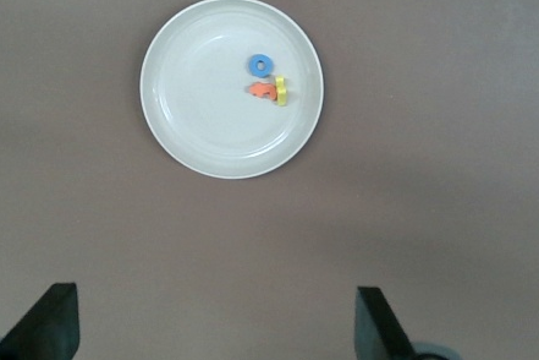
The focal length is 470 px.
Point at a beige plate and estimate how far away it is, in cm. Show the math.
Pixel: (194, 97)
Edges: (139, 88), (324, 88)
Span in the image = 324 - 139 = 185 px
True span ≈ 20.0 cm
Distance = focal length × true span / span in the image = 470 × 20.0 / 185 = 50.8 cm
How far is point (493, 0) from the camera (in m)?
0.512
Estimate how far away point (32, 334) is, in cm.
11.9
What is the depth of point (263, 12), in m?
0.505
